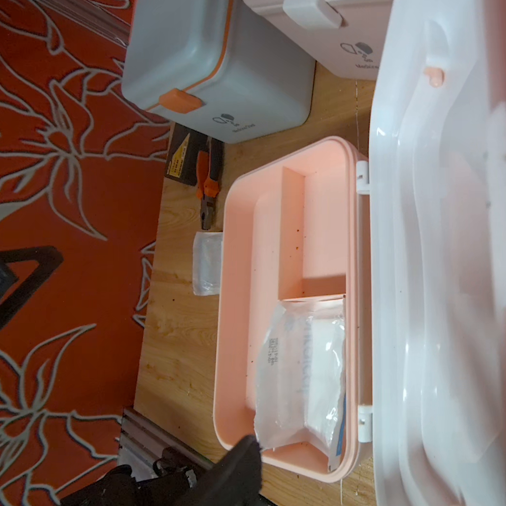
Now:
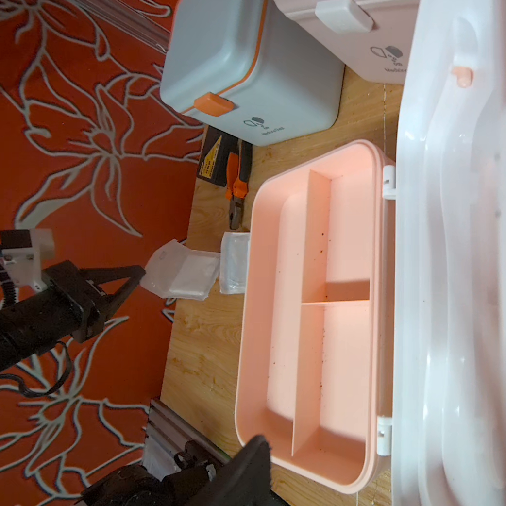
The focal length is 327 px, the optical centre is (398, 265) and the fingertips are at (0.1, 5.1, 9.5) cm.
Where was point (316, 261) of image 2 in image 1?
[292, 258]
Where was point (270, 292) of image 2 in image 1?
[245, 290]
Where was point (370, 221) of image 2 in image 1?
[345, 216]
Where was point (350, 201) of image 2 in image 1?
[324, 197]
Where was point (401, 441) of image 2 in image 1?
[381, 427]
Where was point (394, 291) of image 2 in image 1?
[370, 283]
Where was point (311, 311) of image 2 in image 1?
[288, 307]
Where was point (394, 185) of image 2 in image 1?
[368, 180]
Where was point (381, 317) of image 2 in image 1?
[358, 309]
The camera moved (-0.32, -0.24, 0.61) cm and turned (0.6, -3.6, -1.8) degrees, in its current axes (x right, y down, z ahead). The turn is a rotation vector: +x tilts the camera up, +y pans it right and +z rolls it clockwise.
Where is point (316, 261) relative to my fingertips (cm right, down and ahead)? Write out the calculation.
Same point in image 1: (292, 258)
Lens distortion: small
With the camera's turn undone = (292, 258) rotated by (-0.6, 3.6, 1.8) degrees = (315, 259)
Disparity in y = 259 - 261 = -2 px, too small to triangulate
Depth: about 27.6 cm
Right of the camera = (x - centre x) * depth / focal length = (316 - 398) * 27.6 / 327 = -6.9 cm
Down from the camera = (y - centre y) * depth / focal length = (261 - 265) * 27.6 / 327 = -0.3 cm
Offset = (right, down, depth) - fingertips = (-6.9, -0.3, 27.6) - (0.1, 5.1, 9.5) = (-7.0, -5.4, 18.1) cm
If I closed now, would that point be between the fingertips? no
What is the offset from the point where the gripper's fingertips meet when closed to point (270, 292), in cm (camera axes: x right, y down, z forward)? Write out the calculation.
Same point in image 1: (245, 290)
Lens distortion: small
With the camera's turn undone = (245, 290) rotated by (-0.6, 3.6, 1.8) degrees = (269, 288)
Disparity in y = 288 - 292 = -4 px, too small to triangulate
Depth: about 31.6 cm
Right of the camera: about -12.4 cm
Down from the camera: about 2.4 cm
Offset = (right, down, depth) - fingertips = (-12.4, 2.4, 31.6) - (0.1, 5.1, 9.5) = (-12.5, -2.7, 22.1) cm
If I closed now, would that point be between the fingertips? no
